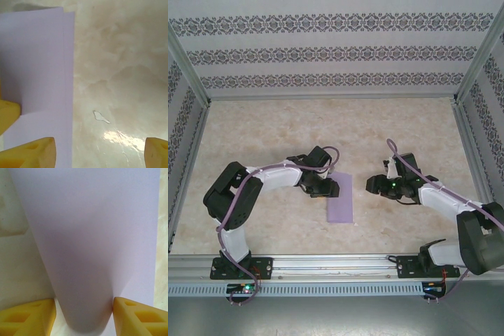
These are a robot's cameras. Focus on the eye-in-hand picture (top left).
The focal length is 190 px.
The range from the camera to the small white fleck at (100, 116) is 15.2 cm.
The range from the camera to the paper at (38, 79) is 20.0 cm.
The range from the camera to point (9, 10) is 22.5 cm.
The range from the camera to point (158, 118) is 11.9 cm.
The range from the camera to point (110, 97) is 14.3 cm.
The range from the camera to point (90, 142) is 16.2 cm.
